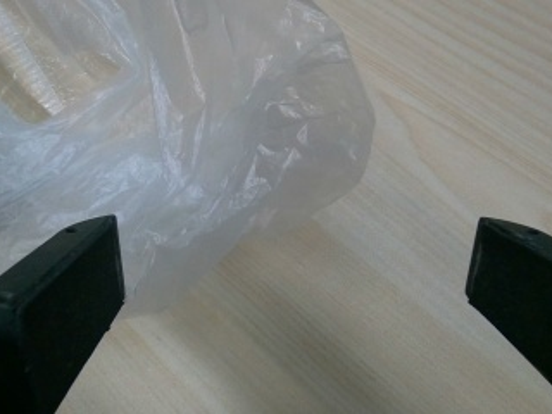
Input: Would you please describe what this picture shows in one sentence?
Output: A crumpled, translucent plastic bag lies on a light wood-grain surface, with the two black jaws of a gripper visible at the left and right edges.
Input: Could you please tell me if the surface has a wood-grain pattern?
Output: Yes, it does.
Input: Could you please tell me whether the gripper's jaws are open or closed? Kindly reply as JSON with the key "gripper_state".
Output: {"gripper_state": "open"}
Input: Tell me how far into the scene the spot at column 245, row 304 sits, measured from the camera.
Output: Looks like 5.9 inches.
